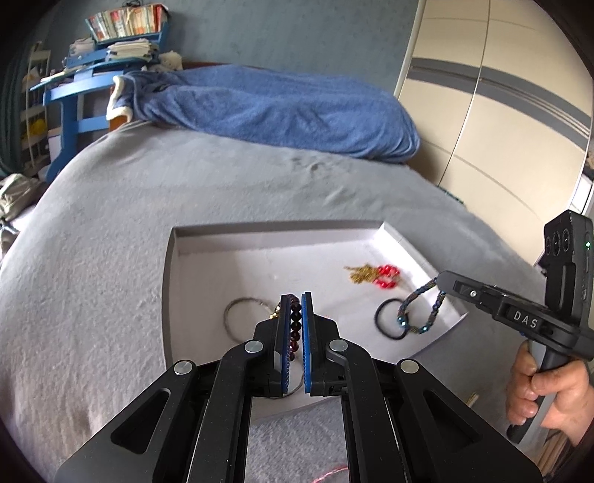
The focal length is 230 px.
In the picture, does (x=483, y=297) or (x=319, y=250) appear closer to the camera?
(x=483, y=297)

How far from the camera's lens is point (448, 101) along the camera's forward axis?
1.141 metres

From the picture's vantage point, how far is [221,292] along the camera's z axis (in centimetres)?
20.5

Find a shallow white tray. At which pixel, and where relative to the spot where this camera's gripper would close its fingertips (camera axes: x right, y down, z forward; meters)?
[260, 227], offset (-0.041, -0.055, 0.122)

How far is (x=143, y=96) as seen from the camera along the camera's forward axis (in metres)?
0.573

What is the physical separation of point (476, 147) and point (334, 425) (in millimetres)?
1623

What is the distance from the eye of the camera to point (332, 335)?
87mm

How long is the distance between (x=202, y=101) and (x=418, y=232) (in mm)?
839

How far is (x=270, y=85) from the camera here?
858mm

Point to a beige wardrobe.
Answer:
[501,112]

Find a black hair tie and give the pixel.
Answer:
(390, 320)

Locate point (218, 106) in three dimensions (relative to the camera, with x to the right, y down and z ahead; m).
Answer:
(-0.298, -0.527, 0.715)

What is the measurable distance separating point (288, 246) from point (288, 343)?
205 mm

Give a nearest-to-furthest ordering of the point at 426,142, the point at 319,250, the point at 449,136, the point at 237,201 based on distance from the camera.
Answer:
the point at 319,250, the point at 237,201, the point at 449,136, the point at 426,142

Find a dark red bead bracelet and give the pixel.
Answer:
(295, 327)

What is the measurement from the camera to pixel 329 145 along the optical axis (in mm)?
855

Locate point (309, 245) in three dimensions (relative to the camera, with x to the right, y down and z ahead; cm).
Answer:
(1.5, -0.1, 29.4)

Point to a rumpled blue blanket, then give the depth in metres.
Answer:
[278, 108], 0.772 metres

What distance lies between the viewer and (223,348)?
16.1cm

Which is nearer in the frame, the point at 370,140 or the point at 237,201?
the point at 237,201

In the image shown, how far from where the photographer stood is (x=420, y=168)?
59.43 inches

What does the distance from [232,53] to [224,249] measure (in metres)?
1.600
